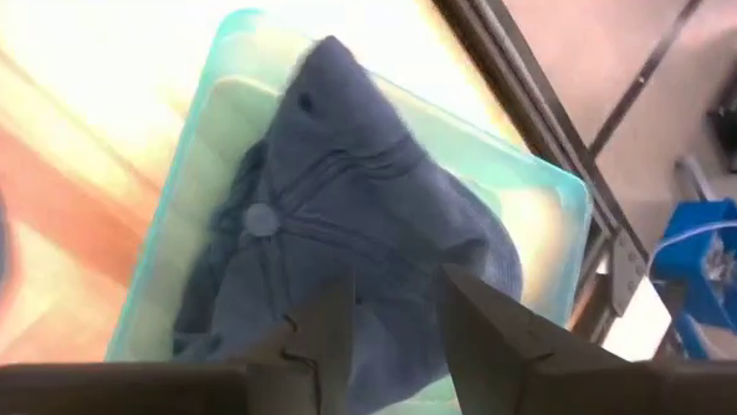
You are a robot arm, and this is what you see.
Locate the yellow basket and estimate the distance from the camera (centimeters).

I don't see any yellow basket in this image.

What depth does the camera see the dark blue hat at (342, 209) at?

About 19.9cm from the camera.

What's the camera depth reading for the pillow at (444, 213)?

I don't see a pillow.

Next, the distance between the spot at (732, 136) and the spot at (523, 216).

Estimated: 264.2cm.

